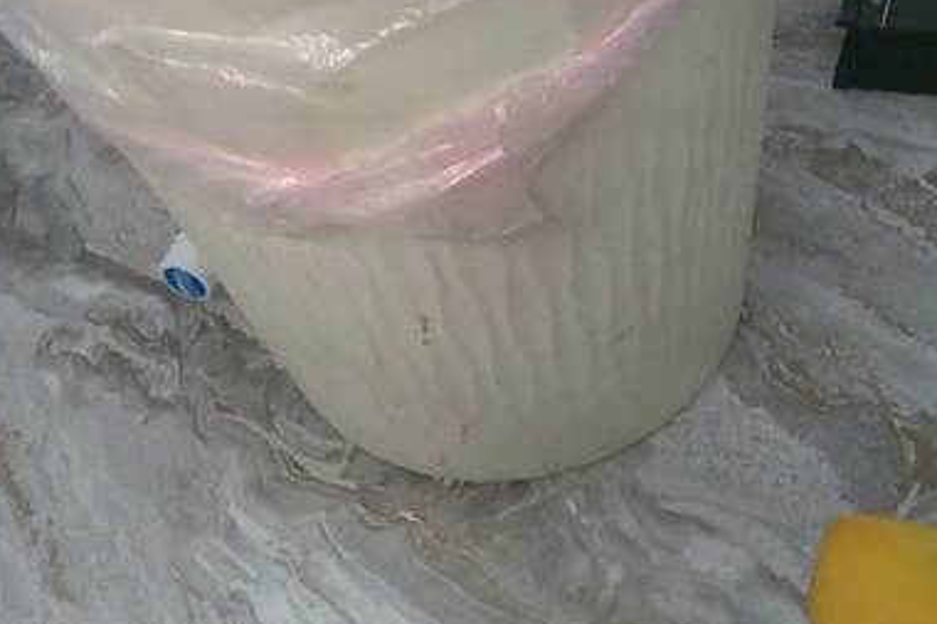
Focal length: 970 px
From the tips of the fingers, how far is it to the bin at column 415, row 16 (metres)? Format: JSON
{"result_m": 0.133}
